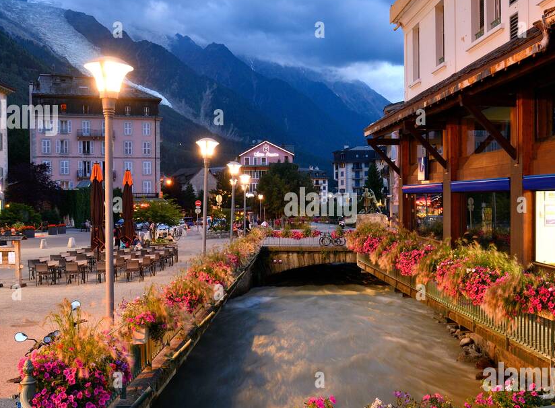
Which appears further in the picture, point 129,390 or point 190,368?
point 190,368

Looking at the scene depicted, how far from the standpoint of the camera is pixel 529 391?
601 centimetres

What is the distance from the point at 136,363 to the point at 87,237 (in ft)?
128

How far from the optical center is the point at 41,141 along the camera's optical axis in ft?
258

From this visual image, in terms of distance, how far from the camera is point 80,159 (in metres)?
79.4

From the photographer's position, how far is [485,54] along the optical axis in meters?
15.1

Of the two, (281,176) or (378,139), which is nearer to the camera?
(378,139)

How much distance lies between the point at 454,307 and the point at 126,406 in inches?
334

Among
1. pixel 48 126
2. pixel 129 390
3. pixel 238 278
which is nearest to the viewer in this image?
pixel 129 390

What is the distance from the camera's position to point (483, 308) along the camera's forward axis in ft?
32.1

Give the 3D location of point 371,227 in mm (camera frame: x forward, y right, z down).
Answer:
(21921, 3914, 1004)

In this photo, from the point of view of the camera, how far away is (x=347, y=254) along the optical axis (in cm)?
3011

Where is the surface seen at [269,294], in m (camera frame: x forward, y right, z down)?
(25.11, -0.34, 4.29)

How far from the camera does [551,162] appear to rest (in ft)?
38.7

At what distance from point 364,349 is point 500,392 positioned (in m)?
8.91

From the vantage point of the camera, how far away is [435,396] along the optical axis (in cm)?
552

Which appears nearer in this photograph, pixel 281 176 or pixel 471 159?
pixel 471 159

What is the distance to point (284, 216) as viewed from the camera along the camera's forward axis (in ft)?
177

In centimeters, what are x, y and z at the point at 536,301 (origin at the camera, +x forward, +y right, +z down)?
(833, 422, 159)

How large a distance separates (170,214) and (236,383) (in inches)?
1536

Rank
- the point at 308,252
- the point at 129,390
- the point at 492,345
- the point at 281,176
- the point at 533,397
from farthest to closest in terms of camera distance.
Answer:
1. the point at 281,176
2. the point at 308,252
3. the point at 492,345
4. the point at 129,390
5. the point at 533,397

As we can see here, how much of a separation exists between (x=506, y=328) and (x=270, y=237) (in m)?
26.3

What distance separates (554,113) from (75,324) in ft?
36.2
